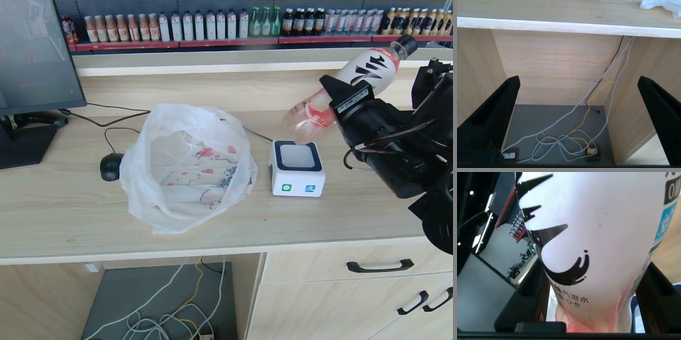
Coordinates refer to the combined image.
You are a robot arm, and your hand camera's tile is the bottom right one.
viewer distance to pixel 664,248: 0.327 metres
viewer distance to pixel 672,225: 0.347 metres
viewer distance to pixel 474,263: 0.621 metres
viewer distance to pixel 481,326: 0.889 metres
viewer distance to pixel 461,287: 0.737 metres
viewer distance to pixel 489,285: 0.663 metres
